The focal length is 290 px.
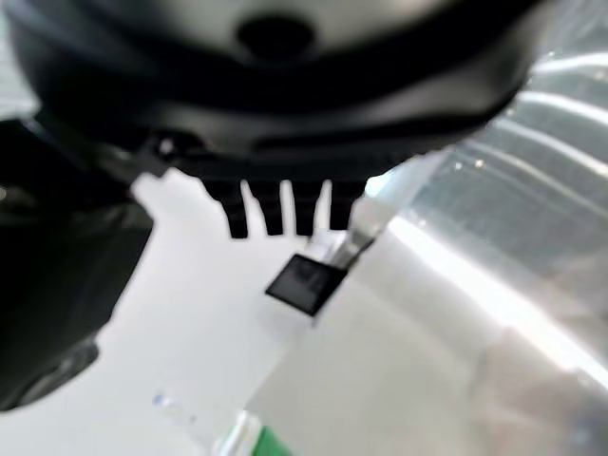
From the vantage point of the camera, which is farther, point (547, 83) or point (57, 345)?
point (547, 83)

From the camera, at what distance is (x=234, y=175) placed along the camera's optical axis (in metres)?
0.08

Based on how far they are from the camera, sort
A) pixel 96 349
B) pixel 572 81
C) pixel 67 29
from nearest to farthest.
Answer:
pixel 67 29 → pixel 96 349 → pixel 572 81

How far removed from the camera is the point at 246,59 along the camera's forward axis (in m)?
0.04

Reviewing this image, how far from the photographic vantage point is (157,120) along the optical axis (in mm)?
51

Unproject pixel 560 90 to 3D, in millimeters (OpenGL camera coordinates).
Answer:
(362, 206, -397)

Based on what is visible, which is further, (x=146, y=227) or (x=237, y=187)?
(x=237, y=187)

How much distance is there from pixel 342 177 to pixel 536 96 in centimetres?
51.3

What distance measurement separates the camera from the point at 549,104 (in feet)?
1.36

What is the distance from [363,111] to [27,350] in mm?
81

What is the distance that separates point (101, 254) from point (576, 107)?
22.77 inches

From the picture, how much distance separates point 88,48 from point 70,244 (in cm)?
3.4

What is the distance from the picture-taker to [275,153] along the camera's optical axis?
0.06 m

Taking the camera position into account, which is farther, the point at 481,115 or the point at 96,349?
the point at 96,349

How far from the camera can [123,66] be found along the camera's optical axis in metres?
0.04

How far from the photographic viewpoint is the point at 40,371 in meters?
0.07

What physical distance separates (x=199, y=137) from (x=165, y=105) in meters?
0.01

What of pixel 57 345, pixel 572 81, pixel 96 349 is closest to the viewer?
pixel 57 345

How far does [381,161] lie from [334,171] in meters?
0.01

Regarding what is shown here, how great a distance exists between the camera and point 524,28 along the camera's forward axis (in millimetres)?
41

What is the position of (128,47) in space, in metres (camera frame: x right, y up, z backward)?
(-0.025, 0.027, -0.041)

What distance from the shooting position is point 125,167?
6.3 cm

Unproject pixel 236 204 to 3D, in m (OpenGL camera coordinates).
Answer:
(-0.032, 0.016, -0.137)
